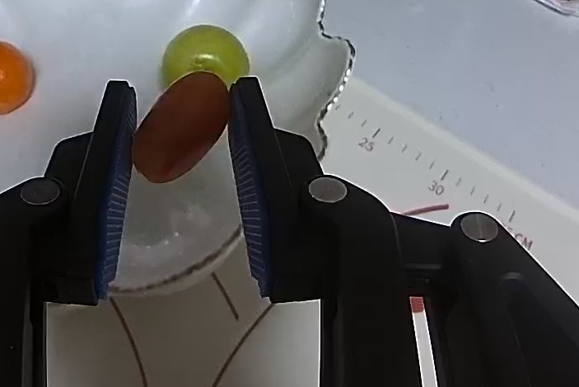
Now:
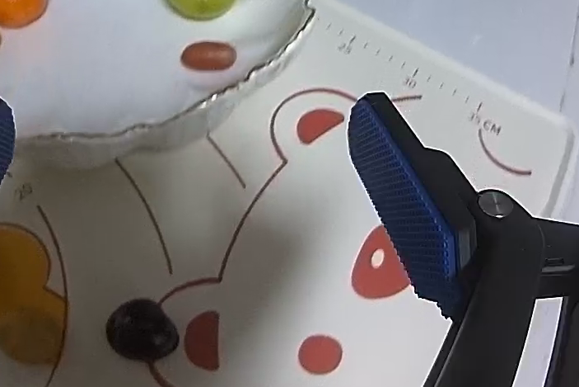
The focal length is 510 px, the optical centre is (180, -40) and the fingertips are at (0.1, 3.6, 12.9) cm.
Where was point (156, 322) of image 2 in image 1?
out of view
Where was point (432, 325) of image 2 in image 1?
out of view
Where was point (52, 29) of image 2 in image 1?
[39, 113]
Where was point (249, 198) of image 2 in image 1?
[243, 330]
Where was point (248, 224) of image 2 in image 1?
[238, 360]
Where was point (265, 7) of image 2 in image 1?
[277, 99]
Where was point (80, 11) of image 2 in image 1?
[71, 91]
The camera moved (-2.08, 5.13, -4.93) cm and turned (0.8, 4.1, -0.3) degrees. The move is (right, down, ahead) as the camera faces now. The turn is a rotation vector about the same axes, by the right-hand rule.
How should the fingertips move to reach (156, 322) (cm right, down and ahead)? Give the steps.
Match in image 1: out of view, so can't triangulate
Estimated depth ~ 16.4 cm
Right of the camera ~ -0.9 cm
Down from the camera ~ 14.2 cm
Offset = (right, down, depth) - fingertips = (-0.9, 14.2, 16.4) - (0.1, 3.6, 12.9) = (-1.0, 10.6, 3.5) cm
Would closing now pinch that exact spot? no
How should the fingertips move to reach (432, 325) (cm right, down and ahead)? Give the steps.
Match in image 1: out of view, so can't triangulate
Estimated depth ~ 16.5 cm
Right of the camera ~ 11.4 cm
Down from the camera ~ 16.5 cm
Offset = (right, down, depth) - fingertips = (11.4, 16.5, 16.5) - (0.1, 3.6, 12.9) = (11.3, 12.9, 3.6) cm
Would closing now pinch that exact spot? no
